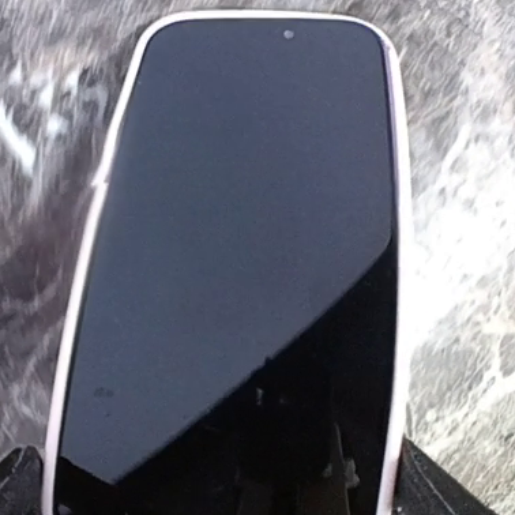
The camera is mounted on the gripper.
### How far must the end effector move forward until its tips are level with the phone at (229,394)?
I'd say 0.006 metres.

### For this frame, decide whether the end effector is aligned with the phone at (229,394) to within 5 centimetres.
yes

